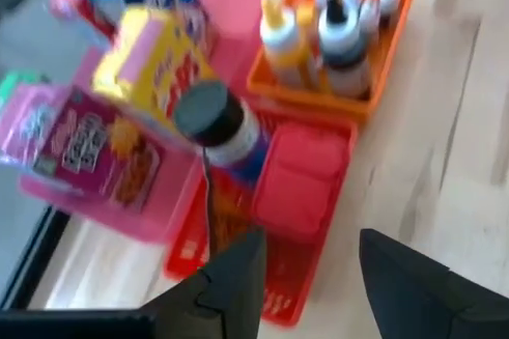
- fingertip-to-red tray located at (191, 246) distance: 18.1 centimetres
